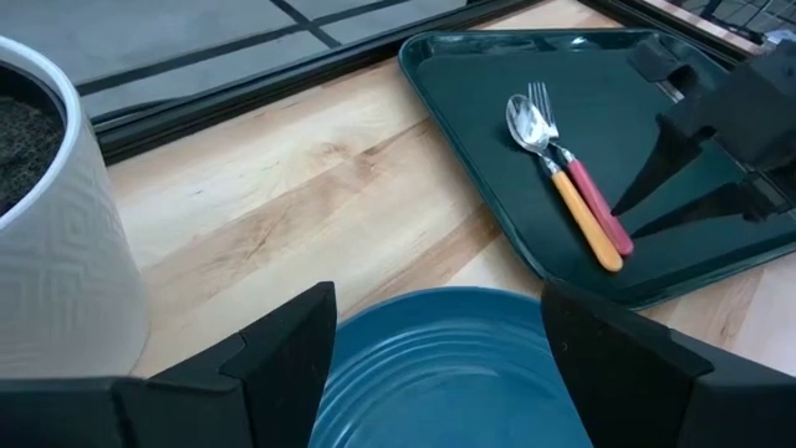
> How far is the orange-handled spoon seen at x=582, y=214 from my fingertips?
27.2 centimeters
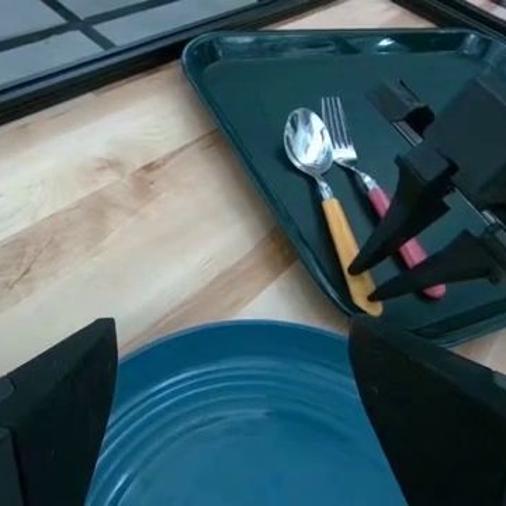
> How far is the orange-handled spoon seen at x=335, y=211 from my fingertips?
26.2 centimeters
